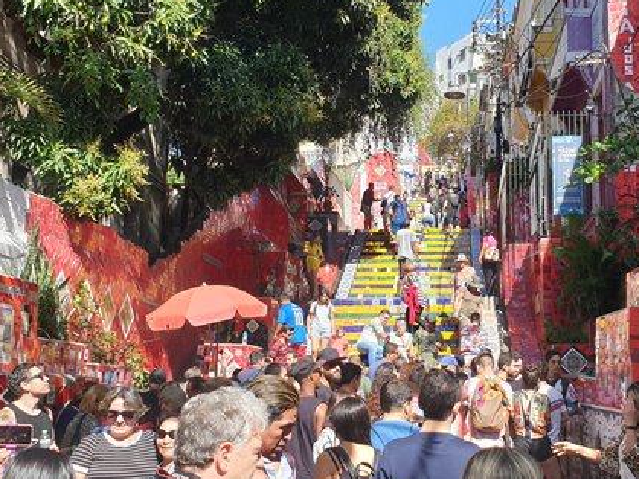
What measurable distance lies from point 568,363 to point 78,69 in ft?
23.7

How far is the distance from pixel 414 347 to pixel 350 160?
33.6 metres

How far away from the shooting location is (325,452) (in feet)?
20.0

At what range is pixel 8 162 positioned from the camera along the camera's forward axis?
16934 millimetres

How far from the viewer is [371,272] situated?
28.7 meters

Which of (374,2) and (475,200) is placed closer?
(374,2)

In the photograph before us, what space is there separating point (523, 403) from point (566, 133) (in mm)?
16312

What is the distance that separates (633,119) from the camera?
1547cm

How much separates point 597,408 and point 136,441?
548cm

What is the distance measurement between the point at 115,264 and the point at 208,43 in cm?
381

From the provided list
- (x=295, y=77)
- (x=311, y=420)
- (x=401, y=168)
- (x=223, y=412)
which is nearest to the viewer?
(x=223, y=412)

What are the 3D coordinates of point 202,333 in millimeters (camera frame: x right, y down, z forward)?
(-2112, 1699, 21002)

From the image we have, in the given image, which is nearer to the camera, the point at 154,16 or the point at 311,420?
the point at 311,420

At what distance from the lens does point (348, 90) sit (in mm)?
21554

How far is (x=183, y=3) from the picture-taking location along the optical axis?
1495cm

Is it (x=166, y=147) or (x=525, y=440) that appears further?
(x=166, y=147)

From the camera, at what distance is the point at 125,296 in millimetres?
17063

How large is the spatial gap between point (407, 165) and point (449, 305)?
54.1 m

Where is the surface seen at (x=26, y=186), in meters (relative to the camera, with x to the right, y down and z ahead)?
(-4.34, -0.79, 17.54)

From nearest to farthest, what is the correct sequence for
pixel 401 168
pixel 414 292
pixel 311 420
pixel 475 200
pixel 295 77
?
pixel 311 420 → pixel 295 77 → pixel 414 292 → pixel 475 200 → pixel 401 168

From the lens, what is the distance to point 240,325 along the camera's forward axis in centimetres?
2153

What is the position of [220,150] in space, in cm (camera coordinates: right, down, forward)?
(-173, -157, 2030)

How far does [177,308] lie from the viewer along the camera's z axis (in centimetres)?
1529
